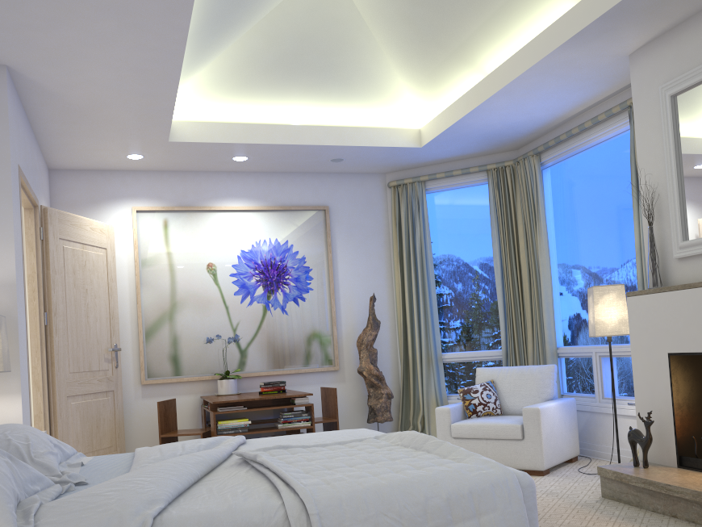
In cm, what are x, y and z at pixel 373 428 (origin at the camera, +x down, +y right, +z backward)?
(148, 20, -630)

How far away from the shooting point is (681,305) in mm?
3703

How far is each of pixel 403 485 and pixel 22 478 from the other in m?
1.12

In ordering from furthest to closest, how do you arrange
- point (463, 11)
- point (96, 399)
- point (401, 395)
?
point (401, 395) > point (96, 399) > point (463, 11)

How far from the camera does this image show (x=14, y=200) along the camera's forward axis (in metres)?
3.77

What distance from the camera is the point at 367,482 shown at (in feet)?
6.59

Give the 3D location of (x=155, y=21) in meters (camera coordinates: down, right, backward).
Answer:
(-1.13, -0.92, -3.44)

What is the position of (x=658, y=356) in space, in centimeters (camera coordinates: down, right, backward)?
(50, 167, -386)

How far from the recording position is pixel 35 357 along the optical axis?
185 inches

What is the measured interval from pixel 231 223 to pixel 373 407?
6.55ft

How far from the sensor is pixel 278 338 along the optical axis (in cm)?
615

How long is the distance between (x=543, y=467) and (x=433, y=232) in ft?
8.39

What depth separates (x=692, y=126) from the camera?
3.76 meters

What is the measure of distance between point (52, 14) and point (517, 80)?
267cm

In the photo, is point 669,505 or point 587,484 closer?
point 669,505

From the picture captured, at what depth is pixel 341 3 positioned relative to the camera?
500cm

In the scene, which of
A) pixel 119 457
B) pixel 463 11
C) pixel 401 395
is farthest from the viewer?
pixel 401 395

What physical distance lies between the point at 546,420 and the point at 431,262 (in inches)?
82.0

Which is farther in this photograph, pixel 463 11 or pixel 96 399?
pixel 96 399

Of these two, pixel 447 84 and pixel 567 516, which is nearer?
pixel 567 516

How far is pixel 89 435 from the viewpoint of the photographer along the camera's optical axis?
200 inches

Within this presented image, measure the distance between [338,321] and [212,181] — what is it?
163 cm

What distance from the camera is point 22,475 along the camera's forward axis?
2.07 metres
